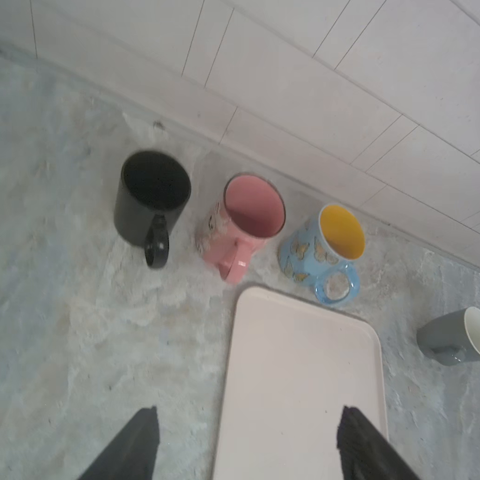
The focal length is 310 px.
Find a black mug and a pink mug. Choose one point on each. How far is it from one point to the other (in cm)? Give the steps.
Black mug: at (154, 182), depth: about 40.8 cm
Pink mug: at (256, 196), depth: about 41.9 cm
Offset across the image: about 13.5 cm
Depth offset = 41.9 - 40.8 = 1.1 cm
Distance = sqrt(offset across the image^2 + depth offset^2) = sqrt(13.5^2 + 1.1^2) = 13.5 cm
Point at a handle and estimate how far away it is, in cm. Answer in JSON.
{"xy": [345, 269], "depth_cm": 43.7}
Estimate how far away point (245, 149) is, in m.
0.595
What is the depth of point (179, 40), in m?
0.442
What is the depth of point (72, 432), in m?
0.318
